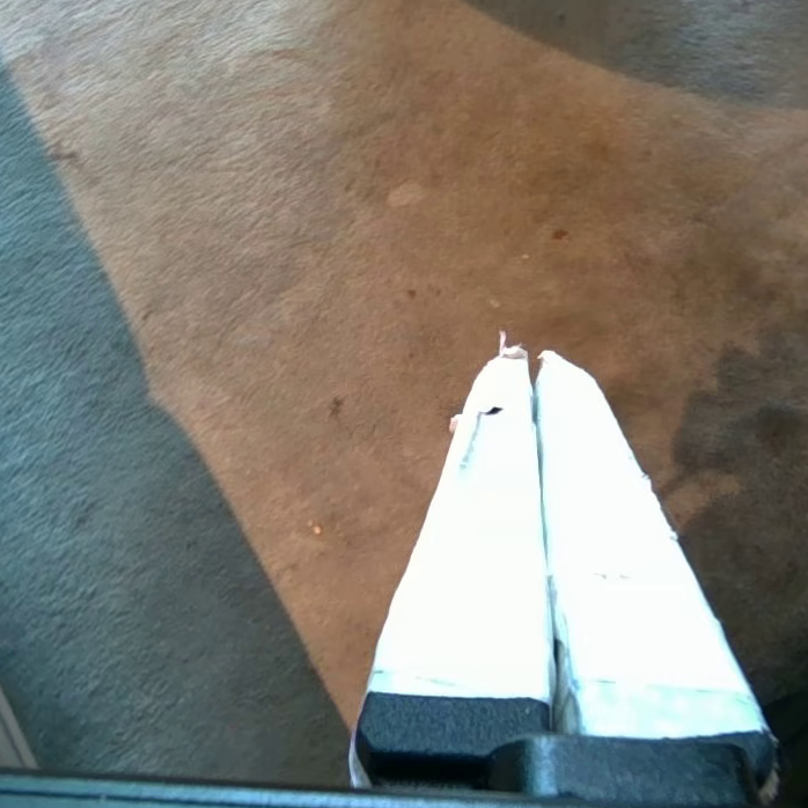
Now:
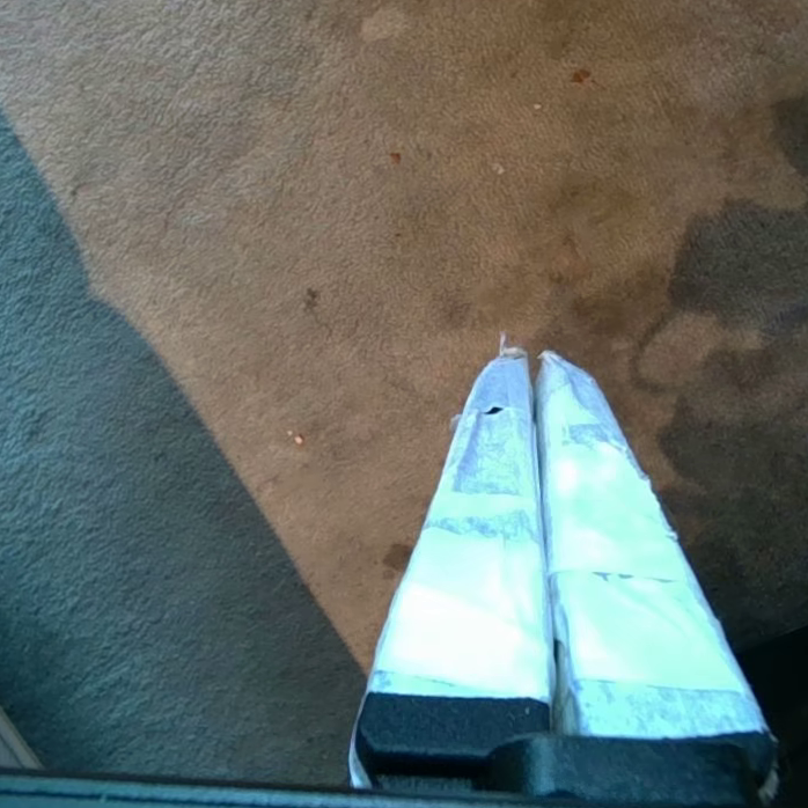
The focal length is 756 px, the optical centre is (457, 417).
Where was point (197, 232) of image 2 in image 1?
[244, 350]
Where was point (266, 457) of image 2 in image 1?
[287, 546]
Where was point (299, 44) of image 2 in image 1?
[339, 208]
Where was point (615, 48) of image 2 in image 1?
[585, 215]
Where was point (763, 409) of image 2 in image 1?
[722, 505]
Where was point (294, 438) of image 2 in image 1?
[313, 528]
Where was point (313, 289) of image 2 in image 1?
[338, 399]
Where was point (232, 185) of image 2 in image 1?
[276, 313]
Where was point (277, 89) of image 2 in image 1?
[319, 241]
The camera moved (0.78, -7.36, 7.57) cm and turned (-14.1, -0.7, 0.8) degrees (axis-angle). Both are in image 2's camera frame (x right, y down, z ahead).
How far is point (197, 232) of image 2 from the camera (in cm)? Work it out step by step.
Same point in image 1: (244, 350)
Lens distortion: small
Without the rotation = (244, 350) rotated by (14.1, 0.7, -0.8) degrees = (240, 158)
Parallax in y = 158 - 232 = -74 px
Pixels from centre = 158 - 417 = -259 px
Depth = (focal length * move down - pixels from centre * move ahead) / parallax = (756 * (-7.36) - (-259) * 7.57) / (-74) = (-5564.16 - (-1960.63)) / (-74) = -3603.53 / (-74) = 48.7 cm
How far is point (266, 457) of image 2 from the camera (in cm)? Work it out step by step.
Same point in image 1: (287, 546)
Lens distortion: small
Without the rotation = (287, 546) rotated by (14.1, 0.7, -0.8) degrees = (299, 361)
Parallax in y = 361 - 457 = -96 px
Pixels from centre = 361 - 417 = -56 px
Depth = (focal length * move down - pixels from centre * move ahead) / parallax = (756 * (-7.36) - (-56) * 7.57) / (-96) = (-5564.16 - (-423.92)) / (-96) = -5140.24 / (-96) = 53.5 cm
